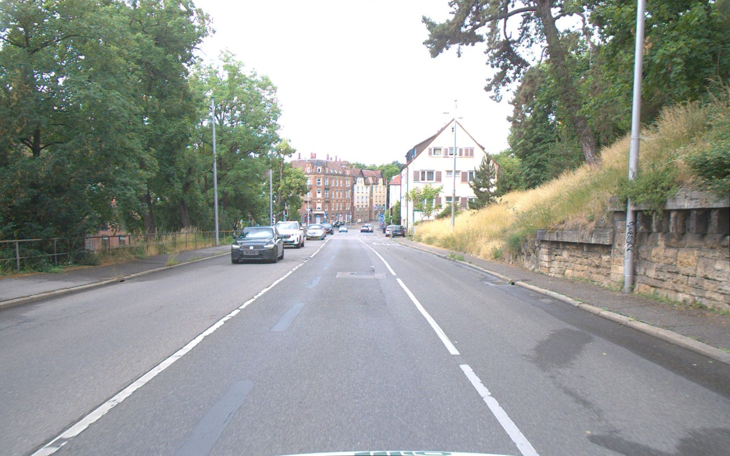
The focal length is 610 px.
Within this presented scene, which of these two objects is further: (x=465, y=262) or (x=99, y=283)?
(x=465, y=262)

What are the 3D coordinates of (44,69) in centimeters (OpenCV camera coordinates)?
(-1012, -459, 1904)

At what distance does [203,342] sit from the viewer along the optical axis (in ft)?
26.1

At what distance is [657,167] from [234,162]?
44.6m

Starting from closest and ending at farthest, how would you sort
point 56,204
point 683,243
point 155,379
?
point 155,379 → point 683,243 → point 56,204

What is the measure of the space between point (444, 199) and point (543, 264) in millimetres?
54625

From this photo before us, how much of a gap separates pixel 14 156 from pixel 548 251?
50.8ft

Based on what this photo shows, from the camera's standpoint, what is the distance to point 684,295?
11.2 metres

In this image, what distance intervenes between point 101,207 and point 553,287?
16632mm

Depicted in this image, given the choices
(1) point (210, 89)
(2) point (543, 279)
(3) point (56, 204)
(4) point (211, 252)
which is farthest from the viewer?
(1) point (210, 89)

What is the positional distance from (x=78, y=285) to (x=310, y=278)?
5906mm

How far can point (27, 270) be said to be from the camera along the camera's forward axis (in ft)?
55.6

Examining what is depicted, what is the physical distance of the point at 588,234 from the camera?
1505cm

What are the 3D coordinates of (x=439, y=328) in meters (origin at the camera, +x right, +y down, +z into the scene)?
(1.02, 1.47, 9.12)

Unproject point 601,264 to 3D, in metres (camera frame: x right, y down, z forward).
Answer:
(5.63, 0.93, 14.98)

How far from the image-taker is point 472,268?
73.7 ft

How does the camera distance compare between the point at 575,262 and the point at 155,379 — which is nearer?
the point at 155,379

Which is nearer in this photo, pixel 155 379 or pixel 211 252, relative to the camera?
pixel 155 379

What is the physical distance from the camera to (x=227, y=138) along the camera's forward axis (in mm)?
48633

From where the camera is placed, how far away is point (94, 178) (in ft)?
67.2

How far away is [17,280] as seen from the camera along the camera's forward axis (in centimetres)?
1520

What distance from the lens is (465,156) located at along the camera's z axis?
73.0 meters

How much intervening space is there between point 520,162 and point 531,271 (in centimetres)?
4989
